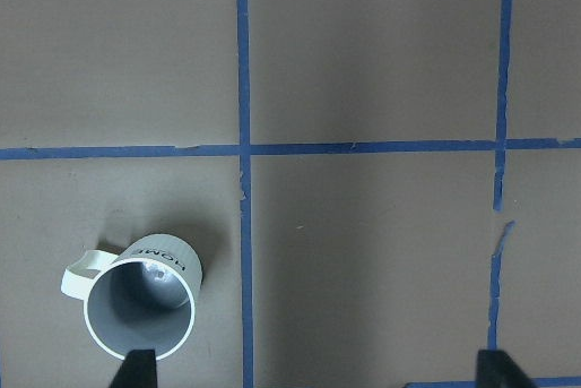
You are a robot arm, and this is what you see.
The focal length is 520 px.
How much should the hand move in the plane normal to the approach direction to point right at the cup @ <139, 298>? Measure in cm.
14.0 cm to the left and 9.6 cm down

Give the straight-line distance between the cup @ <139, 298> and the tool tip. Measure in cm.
Around 36.5 cm

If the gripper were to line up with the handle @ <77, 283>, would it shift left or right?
Left

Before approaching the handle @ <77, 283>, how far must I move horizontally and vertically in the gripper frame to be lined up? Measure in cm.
17.5 cm to the left and 6.2 cm down

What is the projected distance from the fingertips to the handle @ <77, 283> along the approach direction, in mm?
Around 265 mm

